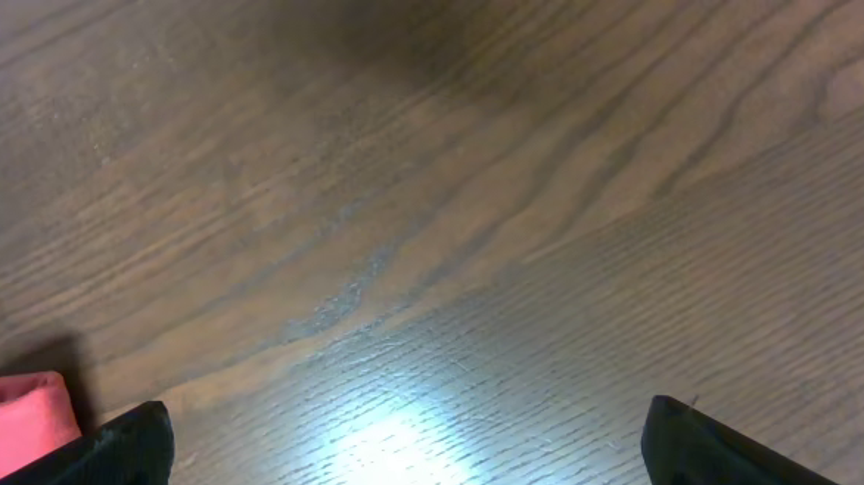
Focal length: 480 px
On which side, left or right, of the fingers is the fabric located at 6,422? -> Left.
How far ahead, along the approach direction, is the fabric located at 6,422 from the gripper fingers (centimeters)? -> 9.3 centimeters.
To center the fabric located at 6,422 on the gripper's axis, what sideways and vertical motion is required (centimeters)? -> 18.1 centimeters left and 8.4 centimeters down.
